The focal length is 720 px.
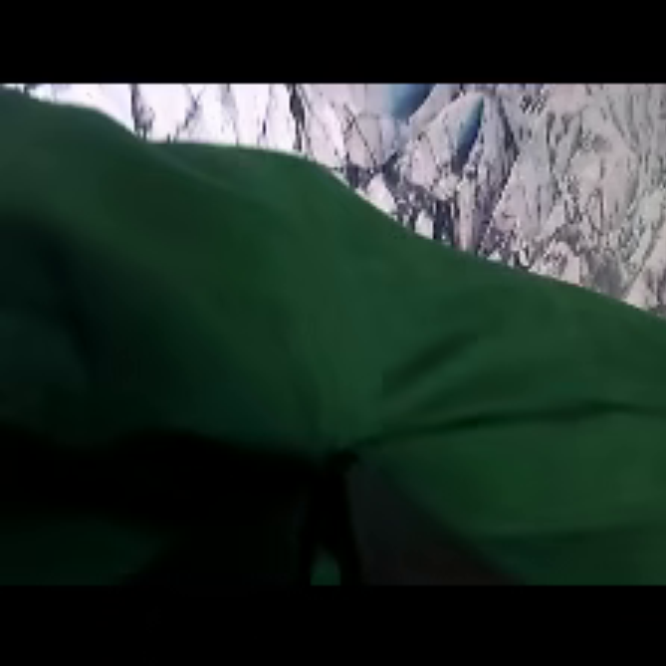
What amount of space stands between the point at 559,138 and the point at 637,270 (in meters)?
0.129

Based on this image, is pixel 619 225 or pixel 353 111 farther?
pixel 619 225

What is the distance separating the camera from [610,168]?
512 millimetres

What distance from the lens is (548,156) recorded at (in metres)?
0.461

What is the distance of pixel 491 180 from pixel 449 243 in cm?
5.3

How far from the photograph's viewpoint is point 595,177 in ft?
1.637

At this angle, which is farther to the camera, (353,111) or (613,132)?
(613,132)

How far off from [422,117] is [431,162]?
0.024 m

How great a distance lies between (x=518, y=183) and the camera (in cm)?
44.1

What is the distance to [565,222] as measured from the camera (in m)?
0.474

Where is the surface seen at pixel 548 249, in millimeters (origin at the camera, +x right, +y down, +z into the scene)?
(137, -53, 461)

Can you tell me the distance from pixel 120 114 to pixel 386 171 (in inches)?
5.62

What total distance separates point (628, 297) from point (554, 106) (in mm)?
153

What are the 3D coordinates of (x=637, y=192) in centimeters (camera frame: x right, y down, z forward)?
(22.4, -10.3, 53.6)

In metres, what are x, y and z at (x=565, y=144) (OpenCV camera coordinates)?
(0.152, -0.123, 0.475)

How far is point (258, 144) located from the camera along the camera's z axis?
315 millimetres

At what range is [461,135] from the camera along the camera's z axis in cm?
40.6

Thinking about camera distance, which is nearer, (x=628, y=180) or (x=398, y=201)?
(x=398, y=201)

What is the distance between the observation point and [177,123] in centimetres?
29.0

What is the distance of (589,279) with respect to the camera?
49.4cm

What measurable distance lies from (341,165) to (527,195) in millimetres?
152
